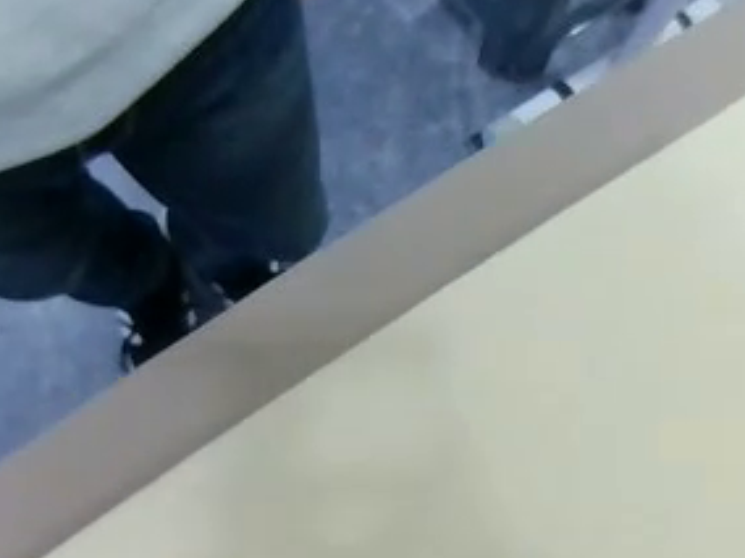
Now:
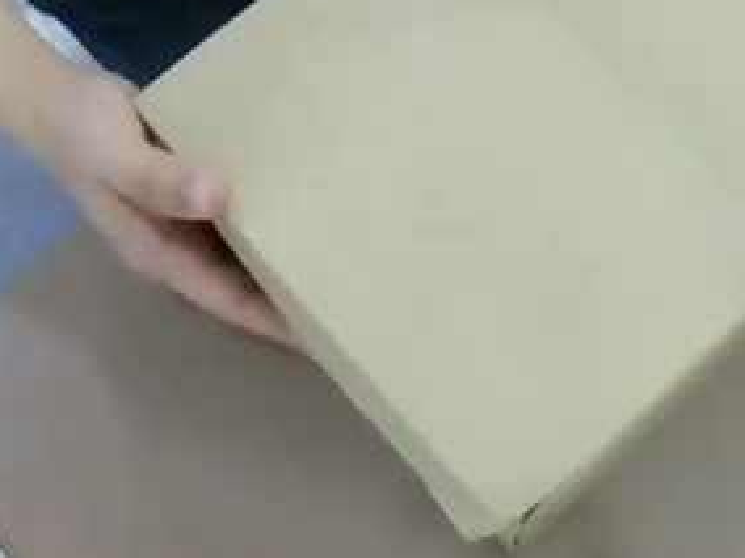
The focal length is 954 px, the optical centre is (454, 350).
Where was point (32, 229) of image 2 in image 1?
out of view
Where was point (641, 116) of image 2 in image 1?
out of view
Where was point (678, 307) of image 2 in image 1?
out of view
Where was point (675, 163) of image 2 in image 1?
out of view
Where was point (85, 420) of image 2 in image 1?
out of view
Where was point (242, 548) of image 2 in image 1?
out of view
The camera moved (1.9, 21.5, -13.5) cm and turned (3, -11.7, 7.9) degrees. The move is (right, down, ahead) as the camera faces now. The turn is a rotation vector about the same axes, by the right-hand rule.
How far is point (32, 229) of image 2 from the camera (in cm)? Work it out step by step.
Match in image 1: out of view, so can't triangulate
Estimated depth ~ 151.6 cm
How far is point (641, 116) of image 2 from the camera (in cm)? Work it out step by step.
Match in image 1: out of view, so can't triangulate
Estimated depth ~ 33.2 cm
